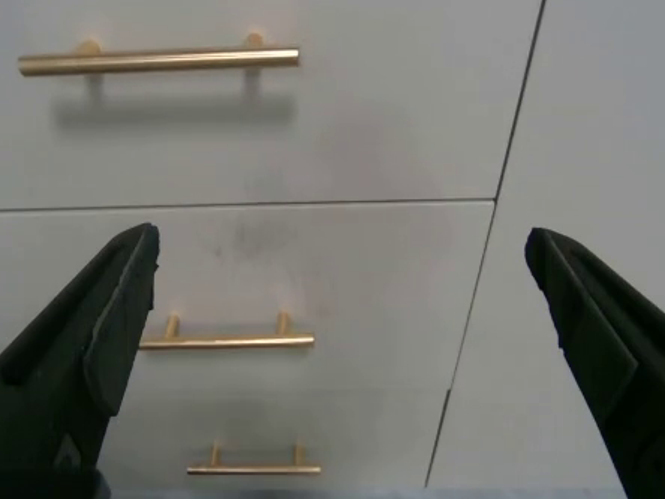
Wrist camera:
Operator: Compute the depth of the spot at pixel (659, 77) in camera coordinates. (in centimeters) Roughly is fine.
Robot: 30cm.
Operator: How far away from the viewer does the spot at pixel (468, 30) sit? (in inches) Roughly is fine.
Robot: 11in.
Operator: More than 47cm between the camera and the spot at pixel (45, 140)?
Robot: No.
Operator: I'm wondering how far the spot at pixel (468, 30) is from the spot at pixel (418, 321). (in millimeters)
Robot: 251mm.
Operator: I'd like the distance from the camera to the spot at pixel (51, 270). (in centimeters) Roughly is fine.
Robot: 37cm.
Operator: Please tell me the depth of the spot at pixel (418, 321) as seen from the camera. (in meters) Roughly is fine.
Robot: 0.44m.
